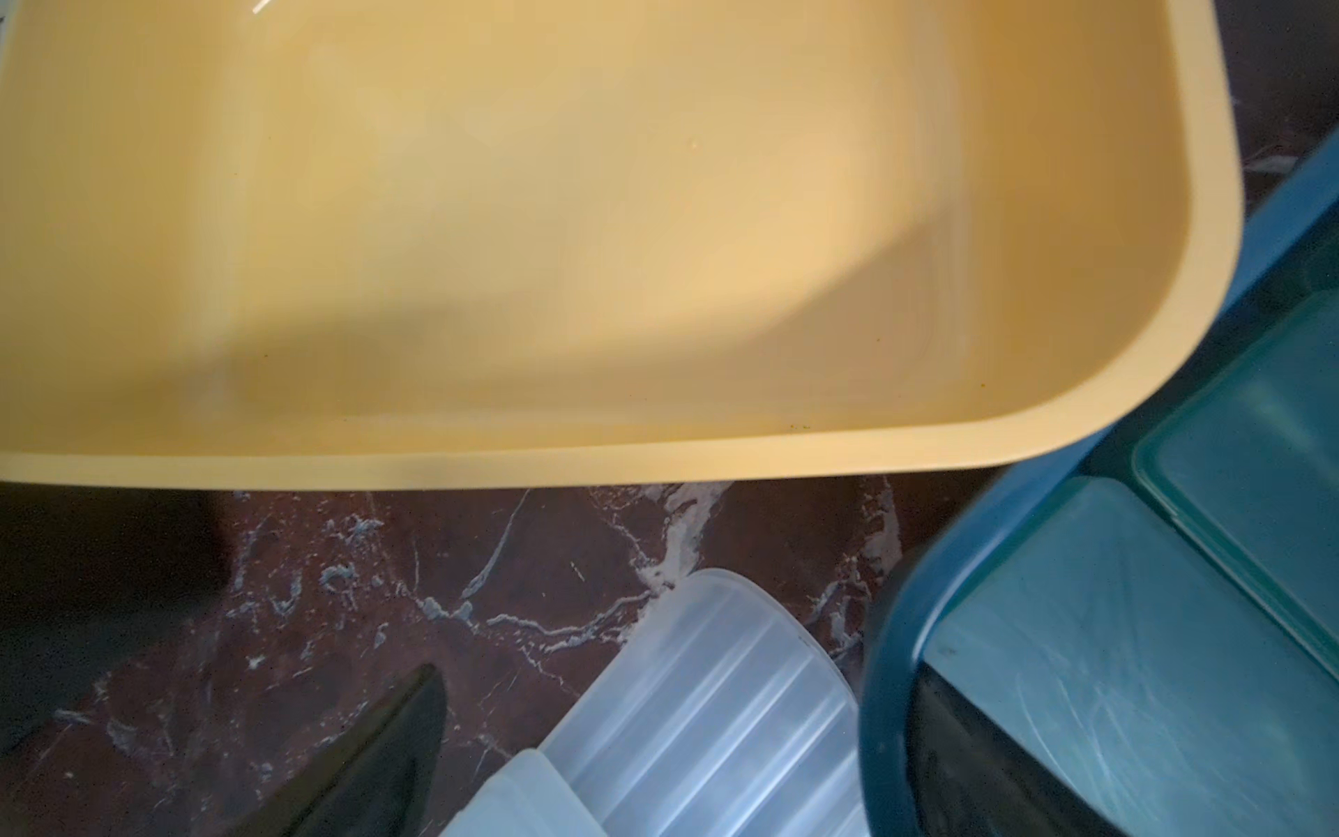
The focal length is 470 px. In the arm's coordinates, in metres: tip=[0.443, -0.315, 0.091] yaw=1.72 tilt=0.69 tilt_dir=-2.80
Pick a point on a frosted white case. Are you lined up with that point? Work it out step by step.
Frosted white case: pixel (710, 696)
Spot straight below the gripper: (695, 624)
Error right in the image ≈ 0.003 m
Error up in the image ≈ -0.020 m
Image right, in the arm's axes = (cos(yaw), sin(yaw)) = (cos(1.72), sin(1.72)) = (-0.149, 0.989)
Image up, in the arm's axes = (-sin(yaw), cos(yaw)) = (-0.989, -0.149)
Move = error right · image right + error up · image up = 0.003 · (-0.149, 0.989) + (-0.020) · (-0.989, -0.149) = (0.019, 0.006) m
New position = tip + move = (0.443, -0.315) + (0.019, 0.006) = (0.462, -0.309) m
Distance to move = √(0.019² + 0.006²) = 0.01992 m
Lined up (within 0.02 m)? 0.01992 < 0.02, so yes
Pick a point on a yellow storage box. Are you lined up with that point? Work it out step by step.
Yellow storage box: pixel (578, 219)
Spot straight below the gripper: (695, 624)
Error right in the image ≈ -0.046 m
Error up in the image ≈ 0.141 m
Image right, in the arm's axes = (cos(yaw), sin(yaw)) = (cos(1.72), sin(1.72)) = (-0.149, 0.989)
Image up, in the arm's axes = (-sin(yaw), cos(yaw)) = (-0.989, -0.149)
Move = error right · image right + error up · image up = -0.046 · (-0.149, 0.989) + 0.141 · (-0.989, -0.149) = (-0.133, -0.067) m
New position = tip + move = (0.443, -0.315) + (-0.133, -0.067) = (0.310, -0.382) m
Distance to move = √((-0.133)² + (-0.067)²) = 0.149 m
Lined up (within 0.02 m)? 0.149 ≥ 0.02, so no
